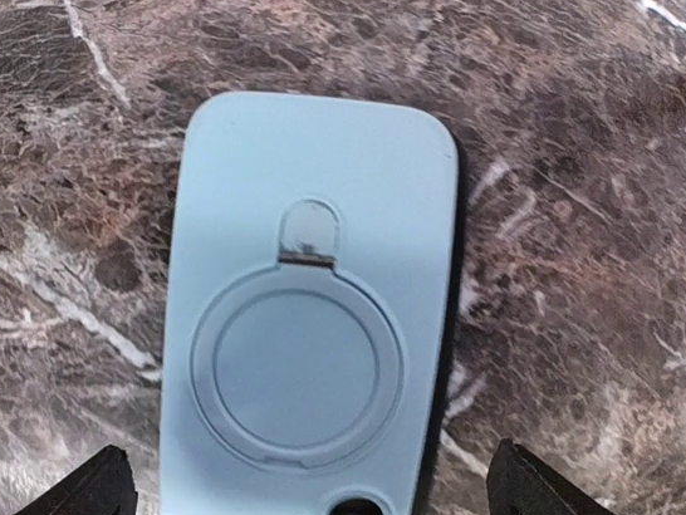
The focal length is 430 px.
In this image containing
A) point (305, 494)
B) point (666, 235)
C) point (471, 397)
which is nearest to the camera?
point (305, 494)

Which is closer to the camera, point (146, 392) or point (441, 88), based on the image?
point (146, 392)

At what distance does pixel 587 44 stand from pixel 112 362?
233 mm

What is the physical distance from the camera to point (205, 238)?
110 mm

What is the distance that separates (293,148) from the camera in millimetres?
111

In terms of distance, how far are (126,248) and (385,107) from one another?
0.090m

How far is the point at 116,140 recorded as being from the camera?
0.417 feet

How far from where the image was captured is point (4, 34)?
12.2cm

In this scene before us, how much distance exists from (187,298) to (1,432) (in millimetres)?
96

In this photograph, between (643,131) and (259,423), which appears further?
(643,131)

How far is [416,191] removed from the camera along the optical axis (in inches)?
4.39

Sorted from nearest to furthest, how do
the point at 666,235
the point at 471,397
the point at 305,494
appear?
the point at 305,494
the point at 471,397
the point at 666,235

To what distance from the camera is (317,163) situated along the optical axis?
0.111m

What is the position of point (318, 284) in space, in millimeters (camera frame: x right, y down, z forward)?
(-6, 7, 109)

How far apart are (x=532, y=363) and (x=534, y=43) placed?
0.130 meters

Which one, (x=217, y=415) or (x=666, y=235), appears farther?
(x=666, y=235)

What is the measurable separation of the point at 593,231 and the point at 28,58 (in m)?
0.233

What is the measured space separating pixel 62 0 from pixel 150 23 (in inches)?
1.81

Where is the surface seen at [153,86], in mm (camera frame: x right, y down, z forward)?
(-64, -59, 130)

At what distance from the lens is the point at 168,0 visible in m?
0.133

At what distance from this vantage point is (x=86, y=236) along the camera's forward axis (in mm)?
123

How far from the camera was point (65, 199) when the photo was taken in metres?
0.123

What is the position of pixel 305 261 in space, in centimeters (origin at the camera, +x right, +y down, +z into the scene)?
(-0.9, 0.1, 11.0)
